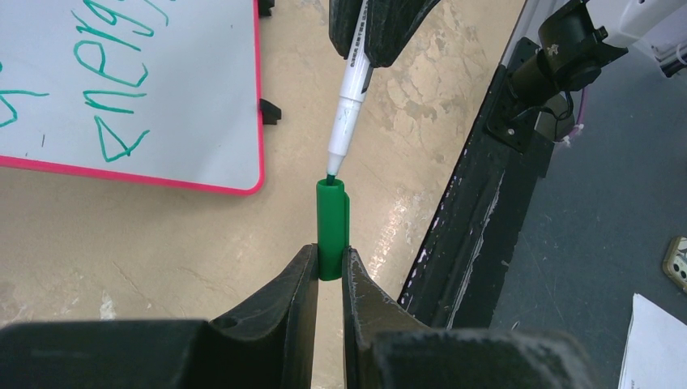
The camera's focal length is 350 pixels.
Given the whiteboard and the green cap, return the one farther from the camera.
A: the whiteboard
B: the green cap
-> A
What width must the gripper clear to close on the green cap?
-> 0.5 inches
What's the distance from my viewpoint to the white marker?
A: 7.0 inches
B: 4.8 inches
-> B
